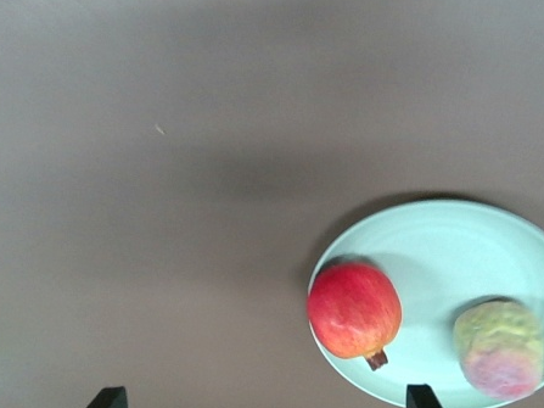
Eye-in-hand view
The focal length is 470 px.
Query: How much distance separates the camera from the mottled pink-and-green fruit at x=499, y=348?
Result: It's 13.4 inches away.
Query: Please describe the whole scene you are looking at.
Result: A pale green plate sits on a plain grey-brown surface, holding a red pomegranate and a mottled pink-and-green fruit. The rest of the surface is mostly bare, and two dark gripper tips show at the bottom edge.
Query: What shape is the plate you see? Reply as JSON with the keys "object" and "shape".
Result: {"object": "plate", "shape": "round"}
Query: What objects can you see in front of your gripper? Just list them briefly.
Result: A plate, a pomegranate, and a mottled pink-and-green fruit.
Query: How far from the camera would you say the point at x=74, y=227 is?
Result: It's about 18.6 inches away.
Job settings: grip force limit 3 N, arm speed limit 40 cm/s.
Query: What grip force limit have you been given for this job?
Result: My grip force limit is 3 N.
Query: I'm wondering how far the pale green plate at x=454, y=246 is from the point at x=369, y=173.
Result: That's roughly 3.6 inches.
